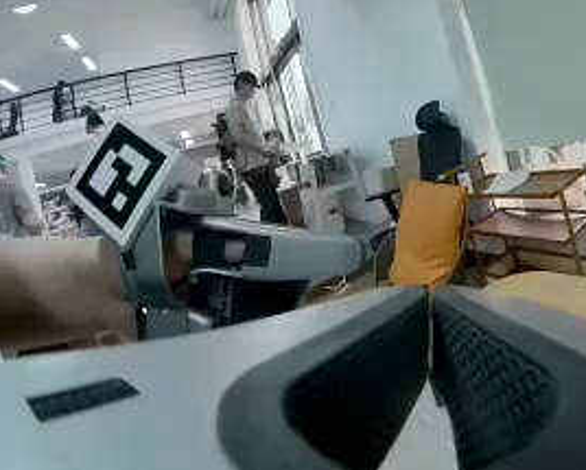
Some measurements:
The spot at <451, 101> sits 68.8in from the camera.
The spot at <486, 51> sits 60.0in from the camera.
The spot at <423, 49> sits 70.5in from the camera.
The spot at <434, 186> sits 53.3in from the camera.
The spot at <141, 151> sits 8.8in from the camera.
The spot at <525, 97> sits 55.3in from the camera.
